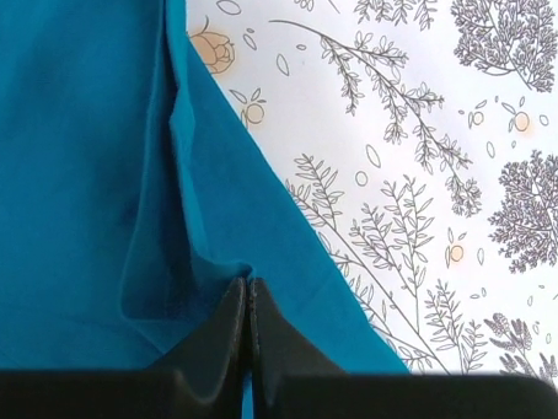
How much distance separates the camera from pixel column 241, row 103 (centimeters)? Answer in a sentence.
The camera is separated from pixel column 241, row 103 by 19.5 cm.

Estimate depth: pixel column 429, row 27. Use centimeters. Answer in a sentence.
In camera coordinates, pixel column 429, row 27 has a depth of 22.2 cm.

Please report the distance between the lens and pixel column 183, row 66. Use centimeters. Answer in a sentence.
Relative to the camera, pixel column 183, row 66 sits at a depth of 17.4 cm.

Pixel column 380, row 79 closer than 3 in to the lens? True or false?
False.

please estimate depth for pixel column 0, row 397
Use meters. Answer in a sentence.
The distance between the lens and pixel column 0, row 397 is 0.032 m.

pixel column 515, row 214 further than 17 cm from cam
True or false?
True.

